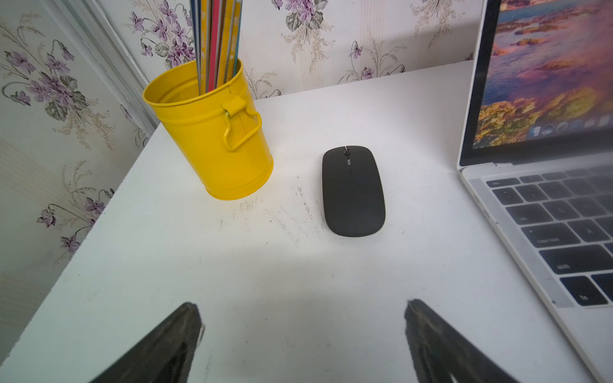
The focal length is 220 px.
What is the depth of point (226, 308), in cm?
17.6
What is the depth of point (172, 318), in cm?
8.2
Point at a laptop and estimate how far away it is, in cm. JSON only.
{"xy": [535, 162], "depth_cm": 20.2}
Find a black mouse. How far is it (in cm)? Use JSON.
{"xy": [354, 202], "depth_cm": 19.7}
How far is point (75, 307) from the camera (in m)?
0.201
